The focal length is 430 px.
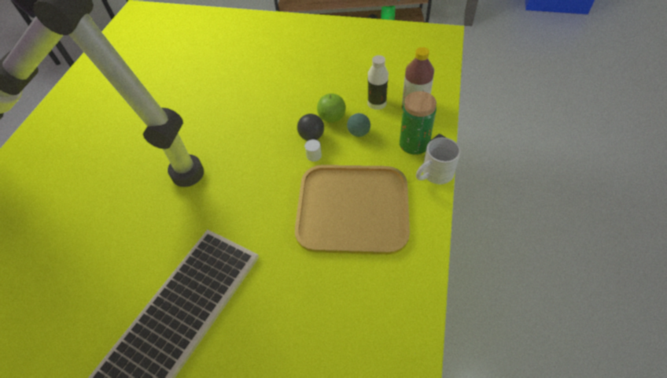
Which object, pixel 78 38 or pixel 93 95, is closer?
pixel 78 38

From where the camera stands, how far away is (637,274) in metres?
1.456

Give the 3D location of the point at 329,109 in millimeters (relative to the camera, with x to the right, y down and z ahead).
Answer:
(-10, -190, 1028)

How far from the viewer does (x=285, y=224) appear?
911 mm

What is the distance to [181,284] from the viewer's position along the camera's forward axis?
0.826 metres

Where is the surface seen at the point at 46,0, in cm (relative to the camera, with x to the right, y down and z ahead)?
(-42.6, -28.0, 63.5)

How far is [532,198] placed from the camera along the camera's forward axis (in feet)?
5.438

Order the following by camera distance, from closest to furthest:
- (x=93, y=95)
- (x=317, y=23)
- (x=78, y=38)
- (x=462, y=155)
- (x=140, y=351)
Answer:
(x=78, y=38) < (x=140, y=351) < (x=93, y=95) < (x=317, y=23) < (x=462, y=155)

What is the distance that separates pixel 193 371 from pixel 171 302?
5.33 inches

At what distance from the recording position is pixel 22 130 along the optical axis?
3.682ft

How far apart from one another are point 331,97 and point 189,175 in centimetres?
37.9

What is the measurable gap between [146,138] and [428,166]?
590 mm

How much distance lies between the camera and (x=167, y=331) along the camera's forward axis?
0.770 meters

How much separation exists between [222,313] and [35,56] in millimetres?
566

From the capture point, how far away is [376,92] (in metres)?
1.052

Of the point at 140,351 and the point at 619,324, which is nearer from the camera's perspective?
the point at 140,351

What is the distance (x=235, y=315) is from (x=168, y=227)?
0.262 meters

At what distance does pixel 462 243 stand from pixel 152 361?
3.723ft

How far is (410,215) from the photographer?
90.7 cm

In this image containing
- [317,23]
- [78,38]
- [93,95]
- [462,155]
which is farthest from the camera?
[462,155]

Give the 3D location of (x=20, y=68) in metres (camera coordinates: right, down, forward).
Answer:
(-0.575, -0.221, 0.785)

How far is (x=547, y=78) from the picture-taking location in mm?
2049
